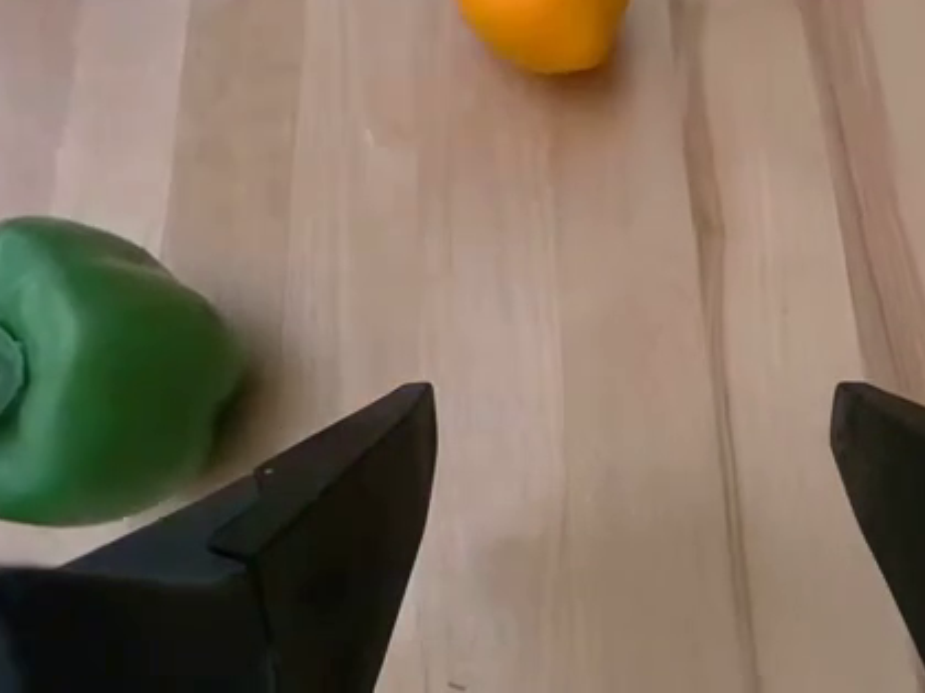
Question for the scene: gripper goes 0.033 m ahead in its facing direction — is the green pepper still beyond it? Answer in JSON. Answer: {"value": true}
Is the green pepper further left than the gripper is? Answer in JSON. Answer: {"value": true}
